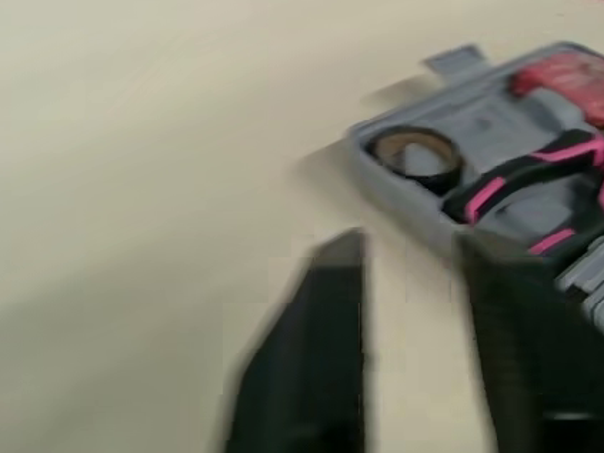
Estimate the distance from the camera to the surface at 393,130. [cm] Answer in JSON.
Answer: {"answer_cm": 26.7}
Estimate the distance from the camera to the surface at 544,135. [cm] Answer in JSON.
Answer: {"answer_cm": 27.3}
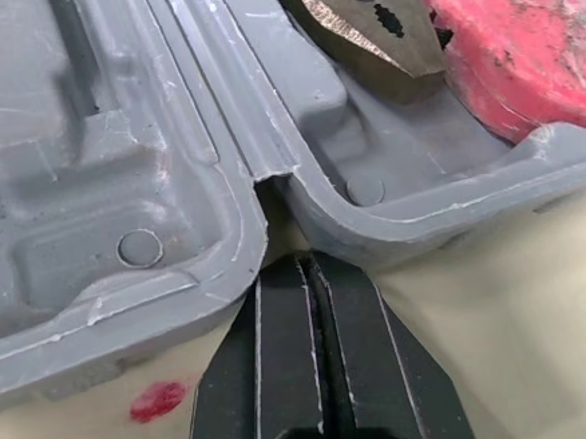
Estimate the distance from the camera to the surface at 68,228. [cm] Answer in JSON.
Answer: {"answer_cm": 9.3}
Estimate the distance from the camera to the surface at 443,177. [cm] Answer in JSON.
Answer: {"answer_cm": 11.5}
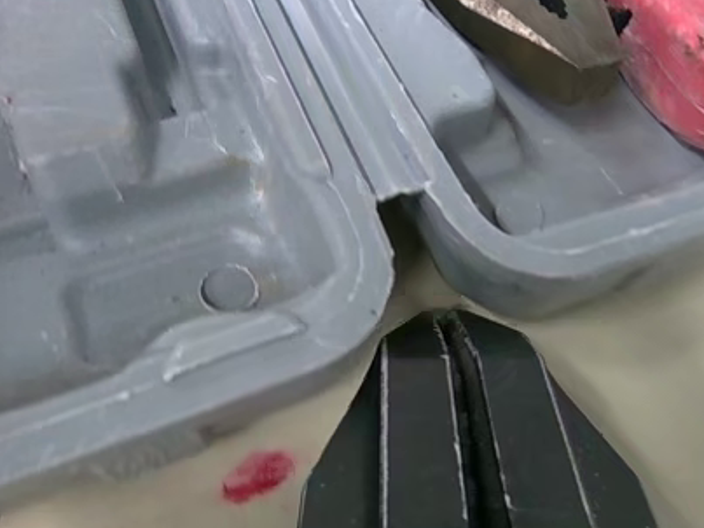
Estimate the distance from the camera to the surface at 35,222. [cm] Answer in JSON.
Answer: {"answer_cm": 9.9}
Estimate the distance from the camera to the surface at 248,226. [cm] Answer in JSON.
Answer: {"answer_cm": 10.1}
